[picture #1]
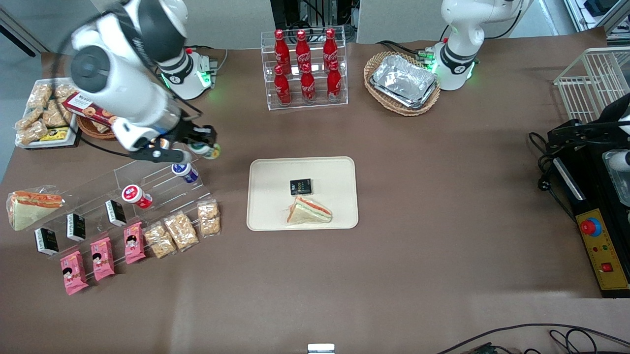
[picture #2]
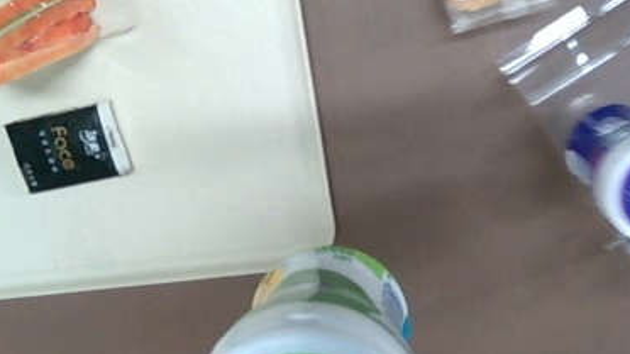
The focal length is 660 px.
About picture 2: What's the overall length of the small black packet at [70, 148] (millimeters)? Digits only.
74
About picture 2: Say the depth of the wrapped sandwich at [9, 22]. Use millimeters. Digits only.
391
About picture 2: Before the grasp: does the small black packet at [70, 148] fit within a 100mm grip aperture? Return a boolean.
true
